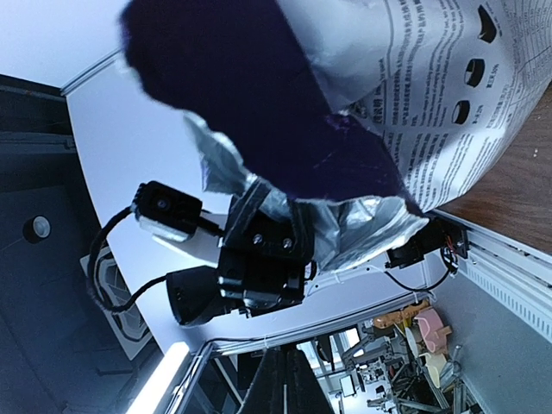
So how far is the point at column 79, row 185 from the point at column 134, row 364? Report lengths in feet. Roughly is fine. 7 feet
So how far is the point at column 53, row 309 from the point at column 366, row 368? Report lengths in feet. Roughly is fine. 13 feet
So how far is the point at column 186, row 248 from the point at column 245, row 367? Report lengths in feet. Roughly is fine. 3 feet
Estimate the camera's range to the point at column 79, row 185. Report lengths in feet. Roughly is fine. 9 feet
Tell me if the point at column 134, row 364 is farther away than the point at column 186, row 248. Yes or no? yes
